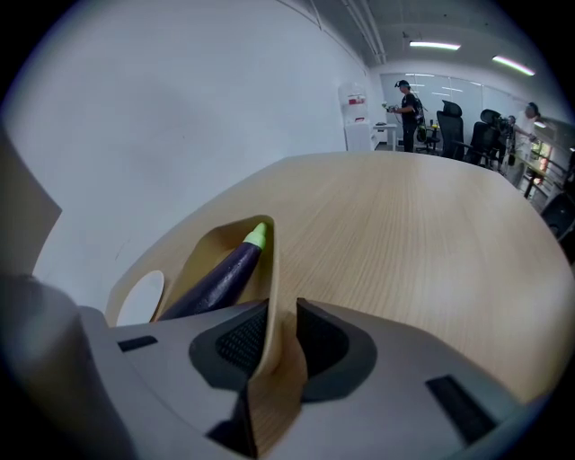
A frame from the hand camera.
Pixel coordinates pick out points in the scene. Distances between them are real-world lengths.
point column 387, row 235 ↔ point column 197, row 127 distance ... 625 millimetres
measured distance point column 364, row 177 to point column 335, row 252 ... 226 millimetres
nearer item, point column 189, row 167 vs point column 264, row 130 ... point column 189, row 167
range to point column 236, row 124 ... 468 millimetres
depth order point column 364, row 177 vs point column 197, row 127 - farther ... point column 197, row 127
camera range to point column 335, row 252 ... 147 millimetres
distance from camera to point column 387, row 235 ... 141 millimetres
